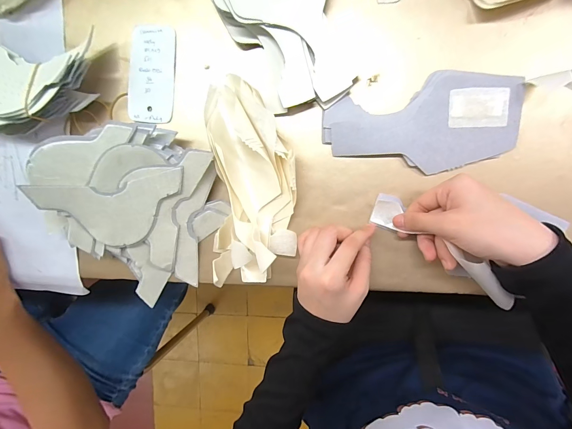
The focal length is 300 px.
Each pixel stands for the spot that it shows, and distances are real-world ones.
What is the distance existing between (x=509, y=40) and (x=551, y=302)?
249 millimetres

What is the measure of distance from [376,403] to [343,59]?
1.261 ft

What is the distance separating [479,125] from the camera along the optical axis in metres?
0.286

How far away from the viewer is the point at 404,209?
30.9cm

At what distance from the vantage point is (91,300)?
1.832 ft

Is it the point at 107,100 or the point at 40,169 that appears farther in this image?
the point at 107,100

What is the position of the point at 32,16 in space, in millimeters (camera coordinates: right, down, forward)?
(-284, -222, 331)

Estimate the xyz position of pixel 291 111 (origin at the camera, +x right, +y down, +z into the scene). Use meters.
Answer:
(0.006, -0.110, 0.317)

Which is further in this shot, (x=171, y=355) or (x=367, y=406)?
(x=171, y=355)

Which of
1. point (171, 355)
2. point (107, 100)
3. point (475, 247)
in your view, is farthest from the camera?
point (171, 355)

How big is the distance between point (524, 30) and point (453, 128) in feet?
0.376

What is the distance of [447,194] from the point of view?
0.269 metres

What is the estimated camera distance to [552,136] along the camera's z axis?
290 millimetres

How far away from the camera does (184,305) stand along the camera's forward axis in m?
1.061

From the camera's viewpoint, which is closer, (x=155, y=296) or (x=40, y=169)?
(x=40, y=169)

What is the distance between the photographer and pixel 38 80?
0.302 metres

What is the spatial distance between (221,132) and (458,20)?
0.260m

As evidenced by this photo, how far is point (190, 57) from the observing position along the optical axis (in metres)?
0.321

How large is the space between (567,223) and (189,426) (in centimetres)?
133.3

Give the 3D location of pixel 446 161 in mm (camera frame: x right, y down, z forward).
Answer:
(162, -54, 298)

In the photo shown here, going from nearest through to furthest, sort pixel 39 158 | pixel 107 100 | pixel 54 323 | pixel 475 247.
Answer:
pixel 475 247 < pixel 39 158 < pixel 107 100 < pixel 54 323

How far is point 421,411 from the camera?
0.268 metres

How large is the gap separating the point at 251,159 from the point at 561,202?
317 mm
